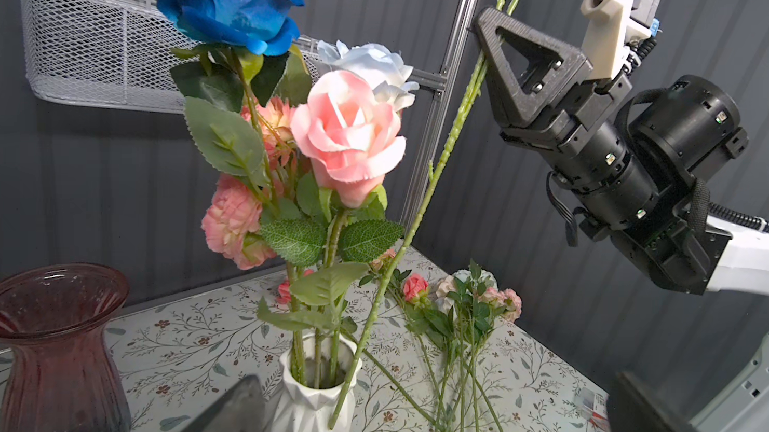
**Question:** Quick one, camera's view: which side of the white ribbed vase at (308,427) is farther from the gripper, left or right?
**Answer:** Left

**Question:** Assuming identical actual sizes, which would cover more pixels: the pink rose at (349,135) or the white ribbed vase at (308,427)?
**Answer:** The pink rose

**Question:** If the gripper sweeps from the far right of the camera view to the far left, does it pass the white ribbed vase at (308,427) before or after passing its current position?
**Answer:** After

